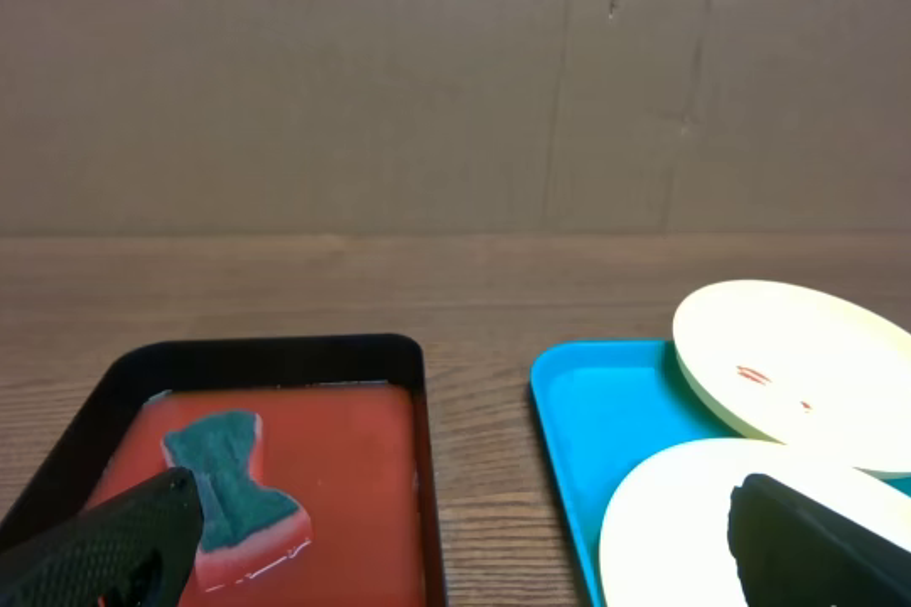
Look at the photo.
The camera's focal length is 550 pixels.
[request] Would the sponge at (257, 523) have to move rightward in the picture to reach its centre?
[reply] yes
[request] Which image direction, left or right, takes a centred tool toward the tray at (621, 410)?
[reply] right
